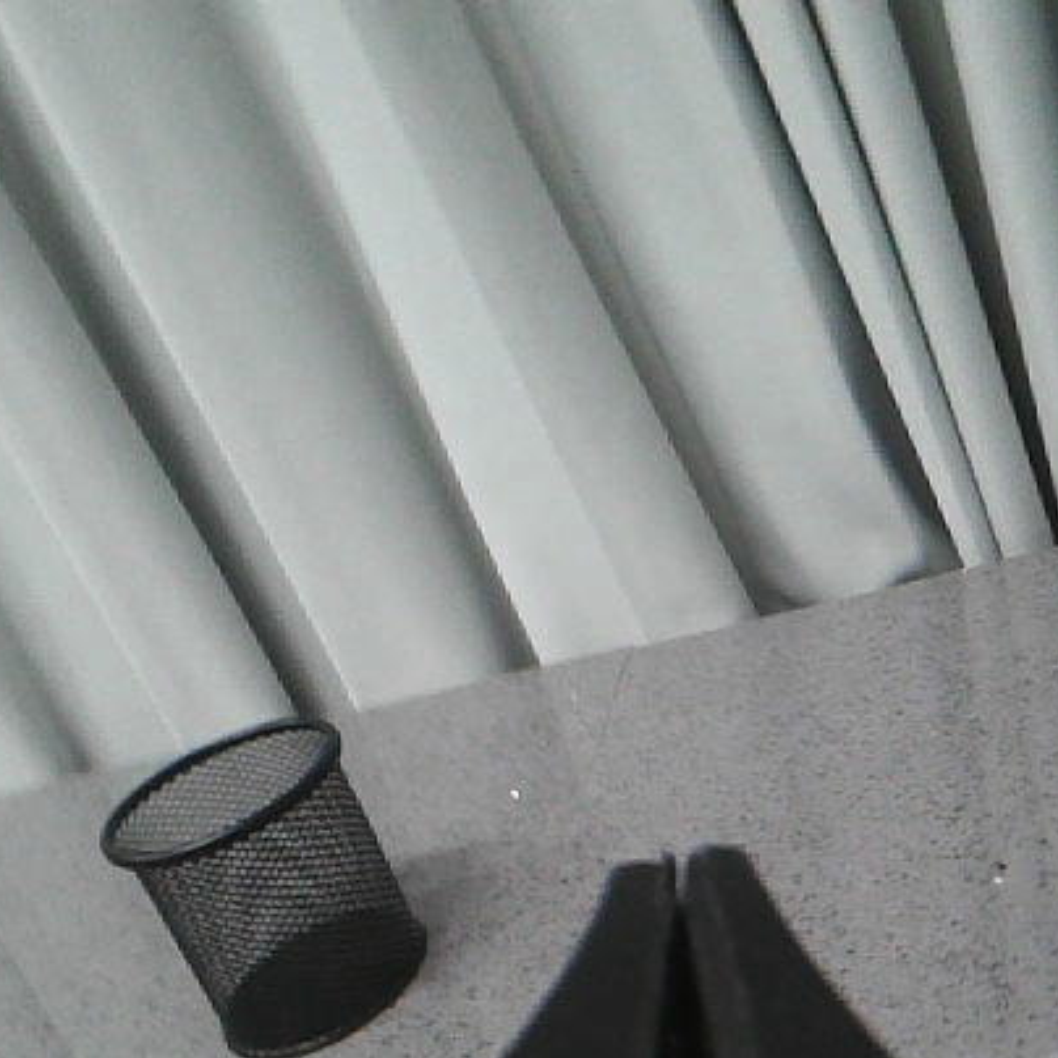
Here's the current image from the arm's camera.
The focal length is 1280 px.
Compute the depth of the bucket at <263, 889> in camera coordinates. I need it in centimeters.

44.7

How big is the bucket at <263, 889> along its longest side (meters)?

0.124

